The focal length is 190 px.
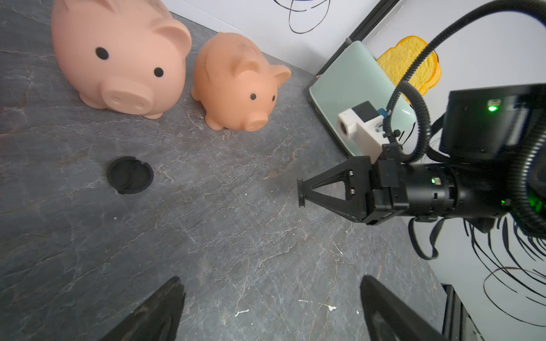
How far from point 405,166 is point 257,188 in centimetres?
18.2

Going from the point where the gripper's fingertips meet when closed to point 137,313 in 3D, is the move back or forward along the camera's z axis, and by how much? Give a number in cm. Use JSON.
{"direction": "back", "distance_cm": 2.7}

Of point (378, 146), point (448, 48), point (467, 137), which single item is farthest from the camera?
point (448, 48)

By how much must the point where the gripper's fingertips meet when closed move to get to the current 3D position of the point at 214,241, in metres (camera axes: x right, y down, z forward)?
(-0.061, 0.018, 0.109)

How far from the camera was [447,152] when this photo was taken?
0.198m

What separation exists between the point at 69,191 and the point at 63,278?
0.062 metres

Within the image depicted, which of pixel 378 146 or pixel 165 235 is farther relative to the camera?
pixel 378 146

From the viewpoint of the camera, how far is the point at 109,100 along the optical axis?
0.159 m

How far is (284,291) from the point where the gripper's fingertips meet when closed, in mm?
155

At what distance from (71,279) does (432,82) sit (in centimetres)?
61.0

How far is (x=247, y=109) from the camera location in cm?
23.4

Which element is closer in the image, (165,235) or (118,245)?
(118,245)

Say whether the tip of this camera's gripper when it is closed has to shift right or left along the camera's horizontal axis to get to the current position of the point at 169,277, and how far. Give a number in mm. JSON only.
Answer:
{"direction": "left", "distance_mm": 90}

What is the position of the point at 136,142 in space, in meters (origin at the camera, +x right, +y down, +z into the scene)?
(-0.144, -0.030, 0.204)

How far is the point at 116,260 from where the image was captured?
152 millimetres

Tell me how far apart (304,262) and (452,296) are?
0.519 meters

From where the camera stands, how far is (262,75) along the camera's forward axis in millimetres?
226

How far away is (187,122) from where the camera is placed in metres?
0.256

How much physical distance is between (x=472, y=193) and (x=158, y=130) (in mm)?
338

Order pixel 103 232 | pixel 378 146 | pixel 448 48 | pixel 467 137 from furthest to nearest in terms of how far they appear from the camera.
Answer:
pixel 448 48 > pixel 378 146 > pixel 467 137 > pixel 103 232

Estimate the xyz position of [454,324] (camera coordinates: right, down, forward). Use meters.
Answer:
(0.423, 0.327, 0.438)

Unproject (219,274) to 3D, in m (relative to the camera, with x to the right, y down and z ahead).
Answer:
(-0.052, 0.096, 0.193)

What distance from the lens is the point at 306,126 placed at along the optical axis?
1.494 ft

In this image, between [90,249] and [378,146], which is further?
[378,146]

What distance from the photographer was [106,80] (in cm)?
15.0

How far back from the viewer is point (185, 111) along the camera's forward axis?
10.28 inches

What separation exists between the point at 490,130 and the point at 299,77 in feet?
1.575
